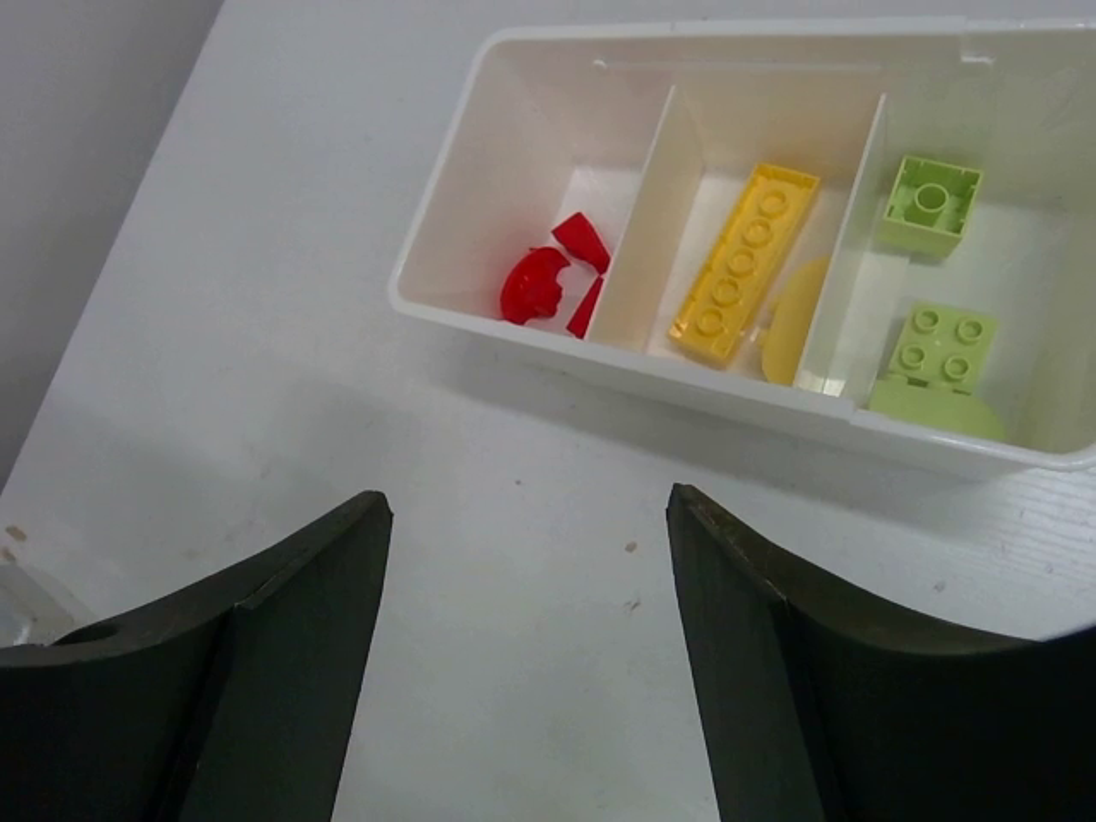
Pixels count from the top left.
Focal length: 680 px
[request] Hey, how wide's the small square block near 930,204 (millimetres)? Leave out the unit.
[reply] 32
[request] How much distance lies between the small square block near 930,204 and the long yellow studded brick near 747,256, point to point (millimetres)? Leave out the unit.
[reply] 78
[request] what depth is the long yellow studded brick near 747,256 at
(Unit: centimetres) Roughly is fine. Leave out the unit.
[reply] 32
